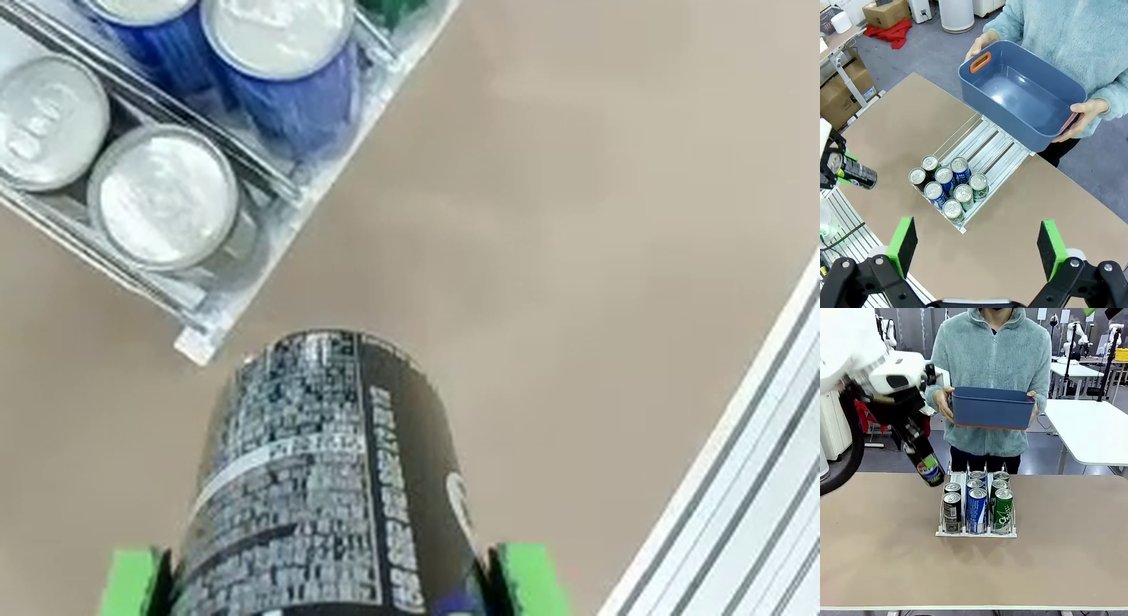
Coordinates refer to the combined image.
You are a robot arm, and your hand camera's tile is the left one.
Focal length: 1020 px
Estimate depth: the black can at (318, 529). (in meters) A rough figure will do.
About 0.13 meters.
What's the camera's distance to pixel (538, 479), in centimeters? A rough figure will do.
That's 47 centimeters.
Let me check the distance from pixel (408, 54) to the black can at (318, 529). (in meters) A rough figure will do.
About 0.38 meters apart.
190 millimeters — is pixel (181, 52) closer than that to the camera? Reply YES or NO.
NO
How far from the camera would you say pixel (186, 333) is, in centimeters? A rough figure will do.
About 46 centimeters from the camera.
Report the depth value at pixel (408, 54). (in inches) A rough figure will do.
Roughly 19 inches.
